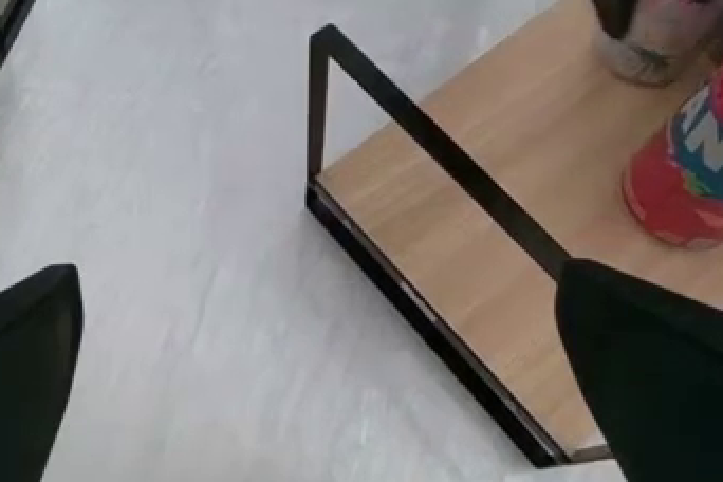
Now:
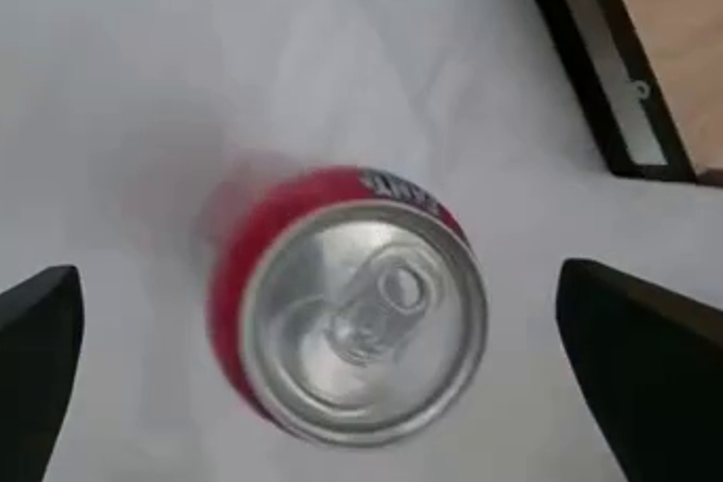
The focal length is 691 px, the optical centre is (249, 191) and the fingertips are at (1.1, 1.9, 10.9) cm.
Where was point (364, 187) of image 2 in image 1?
out of view
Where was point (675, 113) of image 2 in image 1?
[536, 416]
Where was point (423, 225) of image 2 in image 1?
out of view
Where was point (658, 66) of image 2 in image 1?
[513, 385]
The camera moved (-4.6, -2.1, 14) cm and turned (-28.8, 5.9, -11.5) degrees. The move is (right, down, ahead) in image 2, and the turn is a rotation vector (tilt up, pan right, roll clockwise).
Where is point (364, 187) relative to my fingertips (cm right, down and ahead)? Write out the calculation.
Same point in image 1: out of view, so can't triangulate
Depth by eye ~ 15.7 cm
Right of the camera = (x - centre x) * depth / focal length = (364 - 249) * 15.7 / 691 = 2.6 cm
Down from the camera = (y - centre y) * depth / focal length = (187 - 191) * 15.7 / 691 = -0.1 cm
From the fingertips = (right, down, depth) - fingertips = (2.6, -0.1, 15.7) - (1.1, 1.9, 10.9) = (1.5, -2.0, 4.8) cm
Between the fingers? no
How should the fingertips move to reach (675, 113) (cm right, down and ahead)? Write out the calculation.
Same point in image 1: (536, 416)
Lens distortion: small
With the camera's turn undone = (536, 416) rotated by (28.8, -5.9, 11.5) degrees = (431, 102)
Disparity in x = 431 - 675 = -244 px
Pixels from centre = 431 - 249 = 182 px
Depth = (focal length * move right - pixels from centre * move ahead) / disparity = (691 * (-4.6) - 182 * 14) / (-244) = (-3178.6 - 2548) / (-244) = -5726.6 / (-244) = 23.5 cm
Right of the camera = (x - centre x) * depth / focal length = (675 - 249) * 23.5 / 691 = 14.5 cm
Down from the camera = (y - centre y) * depth / focal length = (113 - 191) * 23.5 / 691 = -2.7 cm
From the fingertips = (right, down, depth) - fingertips = (14.5, -2.7, 23.5) - (1.1, 1.9, 10.9) = (13.4, -4.6, 12.6) cm
Between the fingers? no
